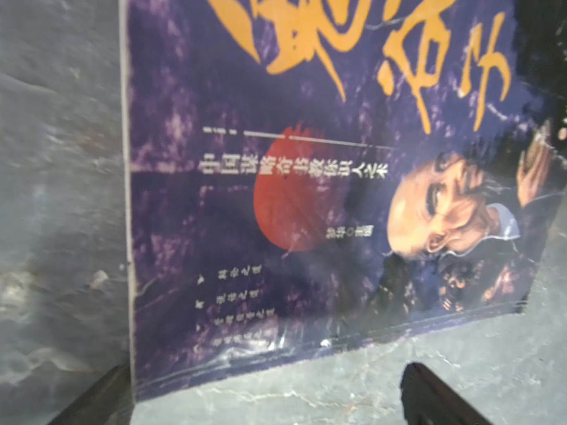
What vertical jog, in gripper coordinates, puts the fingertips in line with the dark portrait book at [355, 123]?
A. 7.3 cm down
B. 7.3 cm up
B
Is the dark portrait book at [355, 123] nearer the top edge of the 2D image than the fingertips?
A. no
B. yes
B
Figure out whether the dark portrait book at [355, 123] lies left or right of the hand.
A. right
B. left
A
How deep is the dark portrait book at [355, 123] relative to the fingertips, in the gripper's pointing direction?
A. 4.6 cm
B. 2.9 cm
A
